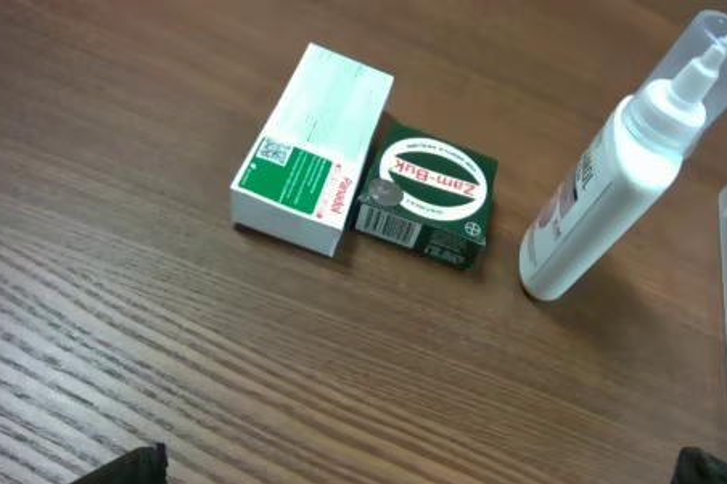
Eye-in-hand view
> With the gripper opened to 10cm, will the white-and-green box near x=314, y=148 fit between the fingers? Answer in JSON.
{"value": true}
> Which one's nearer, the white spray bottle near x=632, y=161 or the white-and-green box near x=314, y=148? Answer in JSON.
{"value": "white spray bottle"}
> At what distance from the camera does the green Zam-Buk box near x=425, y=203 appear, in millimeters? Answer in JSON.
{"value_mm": 253}
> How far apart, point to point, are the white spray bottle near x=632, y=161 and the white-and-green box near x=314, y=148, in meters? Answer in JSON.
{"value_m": 0.142}
